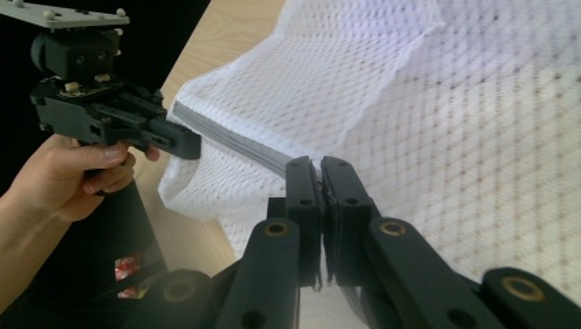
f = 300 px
farthest of the spot at pixel <145, 265> and the grey zipper at <226, 140>: the spot at pixel <145, 265>
camera-to-spot at pixel <352, 50> distance: 21 cm
the spot at pixel <489, 151> distance to camera: 13 cm
depth at the spot at pixel <219, 140>: 18 cm
the spot at pixel <228, 274> depth value: 7 cm
the spot at pixel <562, 237> depth from viewpoint: 11 cm
